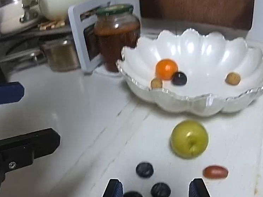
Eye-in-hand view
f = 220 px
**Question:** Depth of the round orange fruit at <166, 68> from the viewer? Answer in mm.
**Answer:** Maybe 403 mm.

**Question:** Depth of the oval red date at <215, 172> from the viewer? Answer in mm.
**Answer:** Maybe 249 mm.

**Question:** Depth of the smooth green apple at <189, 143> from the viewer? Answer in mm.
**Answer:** Maybe 260 mm.

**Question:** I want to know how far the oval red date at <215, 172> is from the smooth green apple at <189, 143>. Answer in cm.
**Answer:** They're about 4.7 cm apart.

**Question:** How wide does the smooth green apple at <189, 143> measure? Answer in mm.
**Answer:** About 50 mm across.

